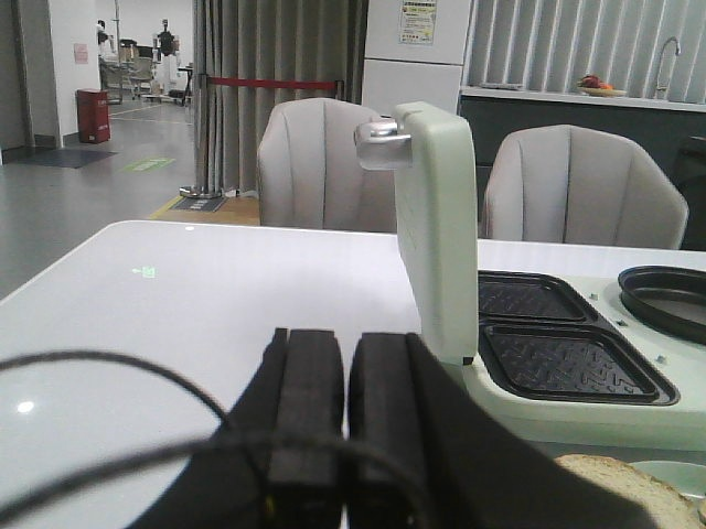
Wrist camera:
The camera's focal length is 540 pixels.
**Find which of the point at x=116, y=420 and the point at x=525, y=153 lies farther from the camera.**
the point at x=525, y=153

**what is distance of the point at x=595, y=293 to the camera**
56.9 cm

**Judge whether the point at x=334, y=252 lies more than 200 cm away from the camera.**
no

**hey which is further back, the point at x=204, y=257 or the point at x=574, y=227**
the point at x=574, y=227

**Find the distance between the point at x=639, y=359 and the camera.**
44.2 cm

